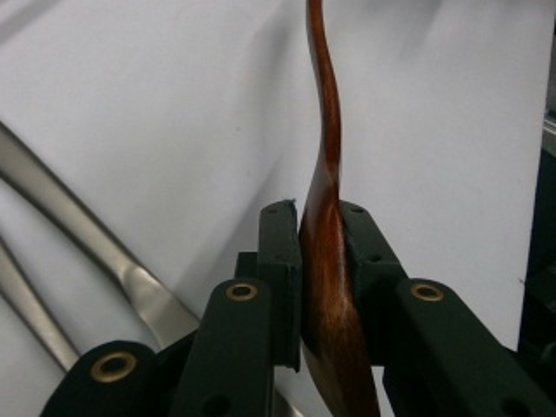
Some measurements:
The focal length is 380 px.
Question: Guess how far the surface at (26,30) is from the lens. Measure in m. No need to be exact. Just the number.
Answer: 0.16

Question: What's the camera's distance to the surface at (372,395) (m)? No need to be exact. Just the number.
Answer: 0.07

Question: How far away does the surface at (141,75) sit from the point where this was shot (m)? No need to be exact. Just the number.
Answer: 0.16

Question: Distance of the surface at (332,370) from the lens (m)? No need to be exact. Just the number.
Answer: 0.07

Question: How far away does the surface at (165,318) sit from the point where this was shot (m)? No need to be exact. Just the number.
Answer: 0.12

